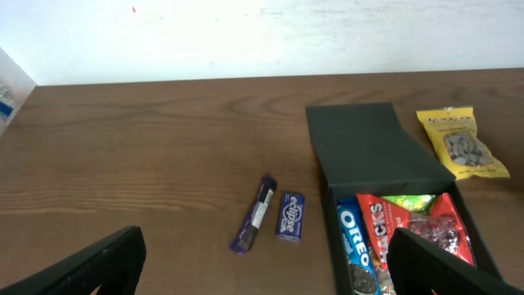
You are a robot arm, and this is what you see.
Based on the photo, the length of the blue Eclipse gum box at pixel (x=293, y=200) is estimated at 8 cm.
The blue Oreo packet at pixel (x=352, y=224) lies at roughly 42 cm from the camera.
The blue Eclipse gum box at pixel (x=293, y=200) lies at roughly 46 cm from the camera.
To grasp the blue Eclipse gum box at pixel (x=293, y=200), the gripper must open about 4 cm.
